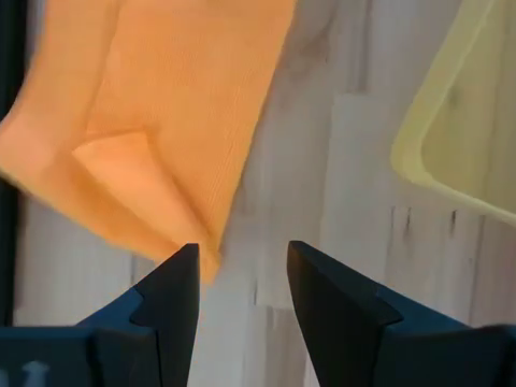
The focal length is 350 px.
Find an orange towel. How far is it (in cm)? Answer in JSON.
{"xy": [122, 139], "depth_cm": 23.5}
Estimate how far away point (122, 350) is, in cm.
4.1
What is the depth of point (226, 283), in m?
0.245
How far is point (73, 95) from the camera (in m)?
0.245
